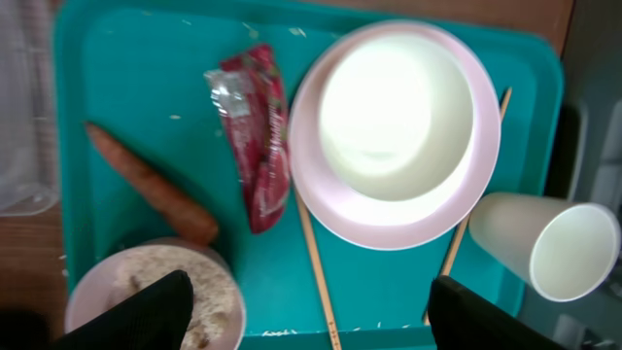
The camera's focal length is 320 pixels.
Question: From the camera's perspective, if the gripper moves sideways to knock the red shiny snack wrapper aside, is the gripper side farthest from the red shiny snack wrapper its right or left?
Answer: Right.

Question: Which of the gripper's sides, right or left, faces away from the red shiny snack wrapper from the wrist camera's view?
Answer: Right.

